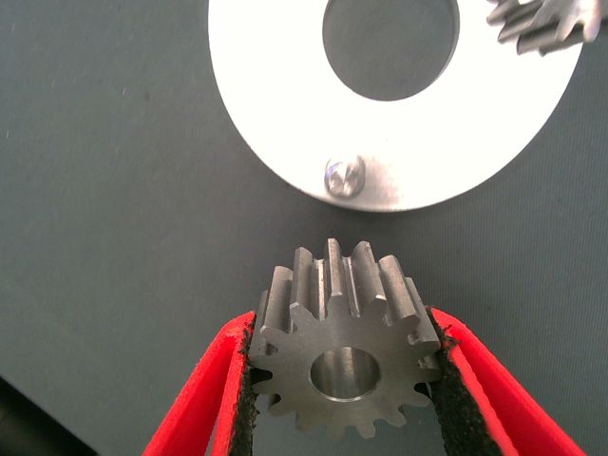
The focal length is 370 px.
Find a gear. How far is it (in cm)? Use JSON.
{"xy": [343, 365], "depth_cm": 8.9}
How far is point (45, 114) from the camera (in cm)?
16.2
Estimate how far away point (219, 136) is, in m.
0.157
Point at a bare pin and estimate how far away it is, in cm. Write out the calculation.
Location: (343, 178)
Endpoints: (324, 177), (364, 177)
Size in the image = 364 - 324 = 40 px
Real size ≈ 1.7 cm
Distance = focal length · real size / size in the image = 370 · 1.7 / 40 = 15.7 cm
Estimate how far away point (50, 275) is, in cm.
18.7
